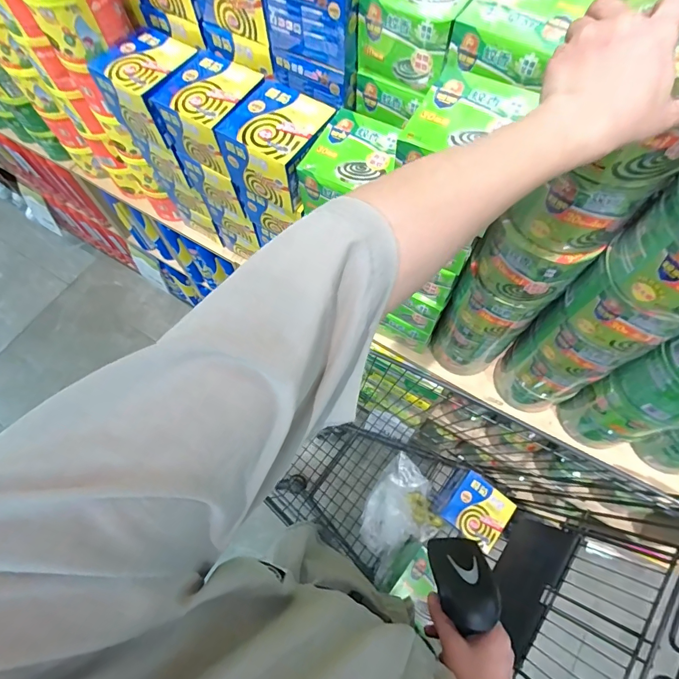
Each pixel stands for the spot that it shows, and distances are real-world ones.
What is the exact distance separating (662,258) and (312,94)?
542 mm

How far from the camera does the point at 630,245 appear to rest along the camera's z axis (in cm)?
45.1

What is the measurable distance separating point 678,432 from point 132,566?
0.888 meters

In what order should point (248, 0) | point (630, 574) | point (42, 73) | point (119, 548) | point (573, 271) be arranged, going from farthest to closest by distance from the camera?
point (630, 574) > point (42, 73) > point (248, 0) > point (573, 271) > point (119, 548)

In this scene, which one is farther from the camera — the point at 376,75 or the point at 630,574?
the point at 630,574

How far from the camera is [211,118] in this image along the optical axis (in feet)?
2.054

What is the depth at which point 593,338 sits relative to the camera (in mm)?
556

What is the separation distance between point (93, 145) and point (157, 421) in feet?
3.634

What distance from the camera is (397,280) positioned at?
0.232 meters

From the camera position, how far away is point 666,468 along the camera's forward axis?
0.783 m

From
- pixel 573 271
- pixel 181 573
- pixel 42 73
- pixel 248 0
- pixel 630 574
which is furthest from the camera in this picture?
pixel 630 574

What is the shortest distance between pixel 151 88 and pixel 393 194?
63.1 centimetres

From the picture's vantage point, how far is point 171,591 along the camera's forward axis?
171 mm

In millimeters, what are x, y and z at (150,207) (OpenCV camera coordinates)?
(-535, -370, 1109)

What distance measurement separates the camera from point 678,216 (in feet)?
1.252

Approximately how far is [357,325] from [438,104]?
14.96 inches

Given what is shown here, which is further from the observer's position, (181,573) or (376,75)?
(376,75)

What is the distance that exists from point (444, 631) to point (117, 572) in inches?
16.60

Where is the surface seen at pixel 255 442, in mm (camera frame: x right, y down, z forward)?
(-41, 50, 190)

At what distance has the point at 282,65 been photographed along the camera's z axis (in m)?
0.641

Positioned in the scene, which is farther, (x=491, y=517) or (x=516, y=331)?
(x=491, y=517)

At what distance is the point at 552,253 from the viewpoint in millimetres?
496

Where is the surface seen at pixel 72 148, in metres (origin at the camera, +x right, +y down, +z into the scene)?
(-0.724, -0.517, 1.066)
